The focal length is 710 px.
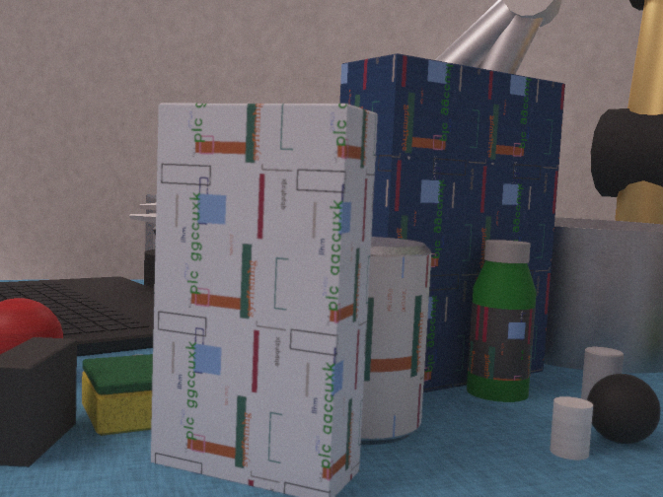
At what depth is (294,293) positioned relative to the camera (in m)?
0.32

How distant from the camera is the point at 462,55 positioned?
0.84 meters

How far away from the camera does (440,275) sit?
0.49m

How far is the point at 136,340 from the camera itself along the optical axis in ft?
1.88

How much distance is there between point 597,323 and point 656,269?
63mm

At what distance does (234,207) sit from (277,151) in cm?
3.3

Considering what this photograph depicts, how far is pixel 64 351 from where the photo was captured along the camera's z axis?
1.243ft

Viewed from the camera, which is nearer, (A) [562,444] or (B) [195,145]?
(B) [195,145]

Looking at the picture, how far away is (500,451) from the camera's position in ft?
1.29

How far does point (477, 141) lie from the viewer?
1.632 feet

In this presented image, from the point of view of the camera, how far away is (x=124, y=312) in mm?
665

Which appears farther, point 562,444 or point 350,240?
point 562,444

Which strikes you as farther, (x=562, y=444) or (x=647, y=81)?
(x=647, y=81)

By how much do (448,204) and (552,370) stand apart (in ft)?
0.60

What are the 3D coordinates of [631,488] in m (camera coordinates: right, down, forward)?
(0.148, 0.118, 0.352)

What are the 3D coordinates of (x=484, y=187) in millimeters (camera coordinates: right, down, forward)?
(109, -43, 507)

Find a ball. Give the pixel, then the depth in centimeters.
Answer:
[624,408], 39.7 centimeters

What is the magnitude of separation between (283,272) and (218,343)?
0.160 feet
